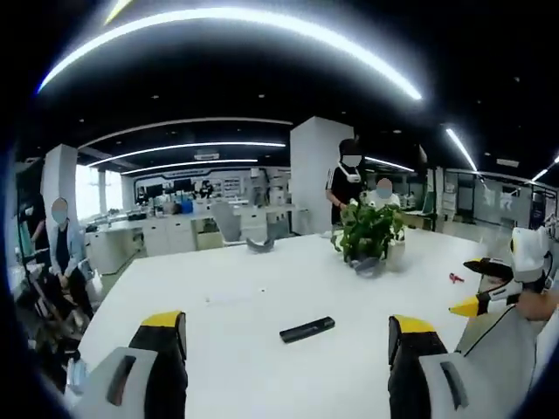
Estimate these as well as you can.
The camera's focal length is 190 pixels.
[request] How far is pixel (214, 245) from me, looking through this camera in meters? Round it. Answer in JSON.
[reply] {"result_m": 3.3}
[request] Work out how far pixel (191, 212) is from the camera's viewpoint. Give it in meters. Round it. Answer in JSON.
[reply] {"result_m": 2.8}
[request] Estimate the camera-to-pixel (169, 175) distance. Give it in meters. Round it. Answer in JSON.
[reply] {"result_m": 4.0}
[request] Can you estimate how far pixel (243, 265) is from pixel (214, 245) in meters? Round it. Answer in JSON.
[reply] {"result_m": 2.7}
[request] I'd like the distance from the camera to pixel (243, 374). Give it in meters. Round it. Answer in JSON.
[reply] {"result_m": 0.3}
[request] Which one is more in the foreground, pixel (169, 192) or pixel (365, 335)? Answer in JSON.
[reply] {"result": "pixel (365, 335)"}
